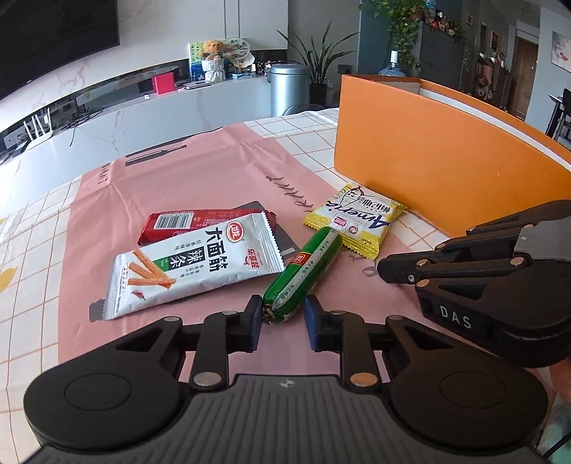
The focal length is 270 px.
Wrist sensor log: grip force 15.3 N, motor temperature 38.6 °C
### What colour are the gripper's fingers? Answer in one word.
Black

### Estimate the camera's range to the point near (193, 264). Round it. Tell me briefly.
Close to 17 cm.

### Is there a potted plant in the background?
Yes, there is.

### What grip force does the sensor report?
15.3 N

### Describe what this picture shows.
Black gripper fingers reach toward several wrapped packets lying on a table, with an open box to the right and a room with cabinets and plants behind.

